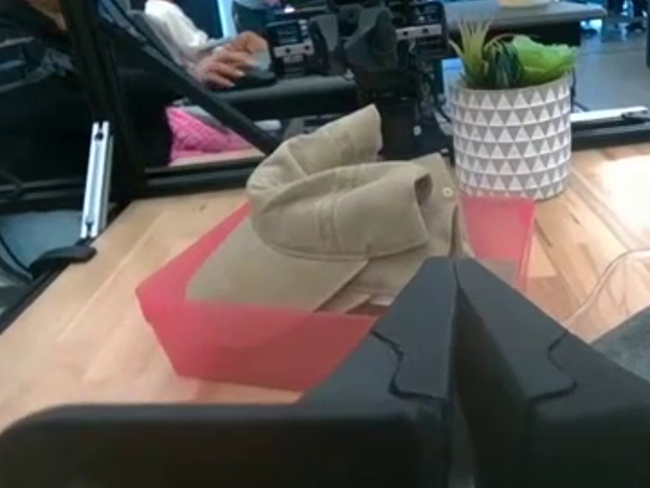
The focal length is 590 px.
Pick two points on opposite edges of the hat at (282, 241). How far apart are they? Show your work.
Real size ~ 19.6 cm
Edges: (191, 279), (448, 173)
Size in pixels = sqrt((448 - 191)**2 + (279 - 173)**2) = 278 px
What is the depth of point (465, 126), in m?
0.638
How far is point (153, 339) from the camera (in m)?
0.459
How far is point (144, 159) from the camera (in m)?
0.809
